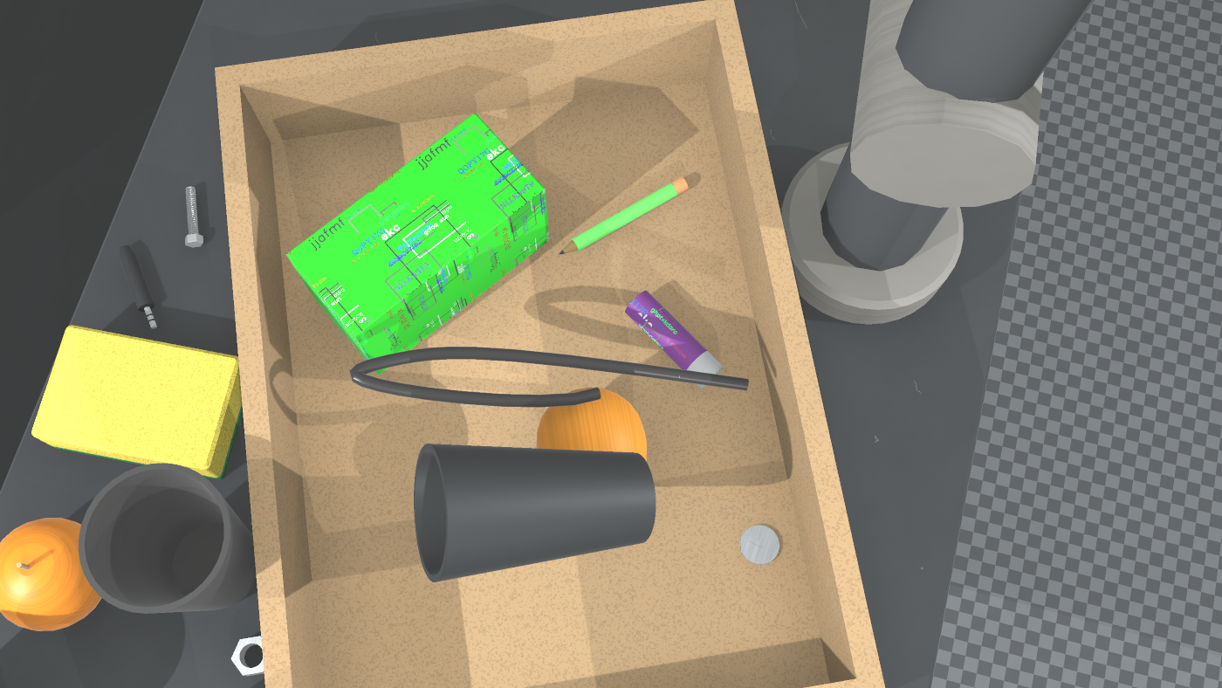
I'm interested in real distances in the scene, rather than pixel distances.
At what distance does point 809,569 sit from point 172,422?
0.362m

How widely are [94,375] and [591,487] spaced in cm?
29.9

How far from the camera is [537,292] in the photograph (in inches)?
29.74

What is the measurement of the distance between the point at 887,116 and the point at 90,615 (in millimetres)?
502

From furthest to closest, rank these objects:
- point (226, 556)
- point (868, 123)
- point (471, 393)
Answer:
1. point (471, 393)
2. point (226, 556)
3. point (868, 123)

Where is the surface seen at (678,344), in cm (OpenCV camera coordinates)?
(3.9, 0.0, 72.8)

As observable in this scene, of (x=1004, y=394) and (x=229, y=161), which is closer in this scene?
(x=229, y=161)

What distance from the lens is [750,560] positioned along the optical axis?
70.8 cm

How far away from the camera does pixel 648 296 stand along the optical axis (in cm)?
73.8

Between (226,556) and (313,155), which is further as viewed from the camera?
(313,155)

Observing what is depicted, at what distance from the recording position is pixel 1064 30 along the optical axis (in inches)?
19.18

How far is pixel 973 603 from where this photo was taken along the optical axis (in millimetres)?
1346

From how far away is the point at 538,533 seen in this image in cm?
60.0

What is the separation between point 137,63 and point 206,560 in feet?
2.736

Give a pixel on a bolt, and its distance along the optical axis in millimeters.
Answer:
(192, 220), 762 millimeters

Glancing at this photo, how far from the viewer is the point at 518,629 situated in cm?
69.7

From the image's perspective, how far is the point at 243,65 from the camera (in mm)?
717

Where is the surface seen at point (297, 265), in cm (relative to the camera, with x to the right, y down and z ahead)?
(-16.8, -4.2, 67.7)
